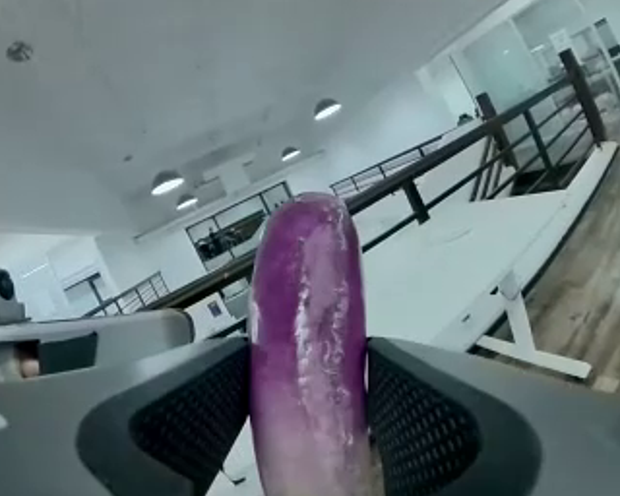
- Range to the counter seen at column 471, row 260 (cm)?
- 75.6 centimetres
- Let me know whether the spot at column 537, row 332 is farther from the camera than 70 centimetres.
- Yes
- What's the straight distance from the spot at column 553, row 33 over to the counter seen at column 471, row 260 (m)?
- 5.710 metres
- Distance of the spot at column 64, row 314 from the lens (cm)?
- 466.4 centimetres
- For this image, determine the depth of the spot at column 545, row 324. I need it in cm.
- 133.4 centimetres
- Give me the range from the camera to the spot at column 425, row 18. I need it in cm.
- 333.2 centimetres
